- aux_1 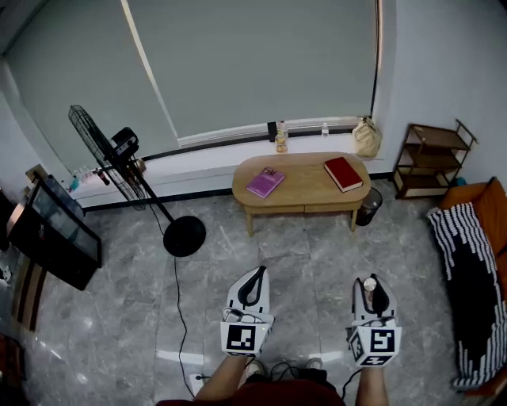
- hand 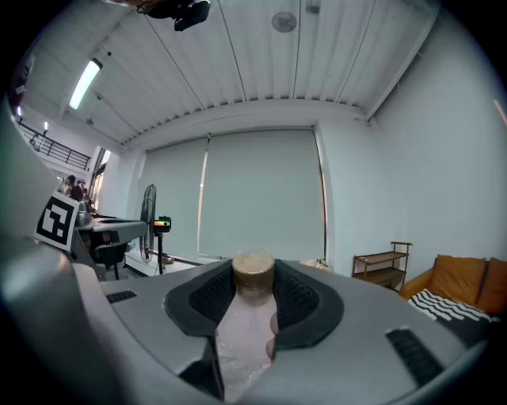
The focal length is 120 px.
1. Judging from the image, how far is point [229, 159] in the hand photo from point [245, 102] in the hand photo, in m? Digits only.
1.0
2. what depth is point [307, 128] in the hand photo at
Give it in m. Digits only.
1.7
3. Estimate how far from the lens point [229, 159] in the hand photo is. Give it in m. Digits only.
1.8
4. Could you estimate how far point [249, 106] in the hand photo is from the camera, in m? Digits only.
1.5
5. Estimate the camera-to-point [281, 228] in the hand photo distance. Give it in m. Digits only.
1.5
